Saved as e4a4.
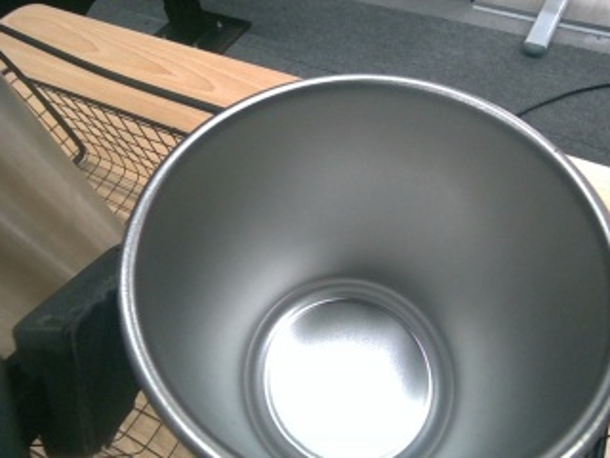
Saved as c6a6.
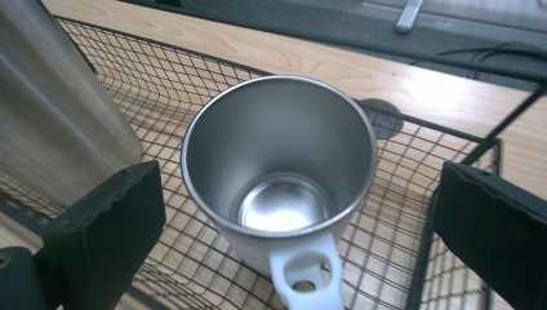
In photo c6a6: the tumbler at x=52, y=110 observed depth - 17cm.
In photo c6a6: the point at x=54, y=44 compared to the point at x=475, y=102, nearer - The point at x=54, y=44.
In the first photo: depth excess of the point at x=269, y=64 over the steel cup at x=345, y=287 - 127cm.
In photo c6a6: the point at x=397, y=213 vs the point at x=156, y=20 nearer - The point at x=397, y=213.
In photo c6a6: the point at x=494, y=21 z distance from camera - 131cm.
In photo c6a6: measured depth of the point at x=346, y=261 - 19cm.
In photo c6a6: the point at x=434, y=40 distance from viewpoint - 128cm.
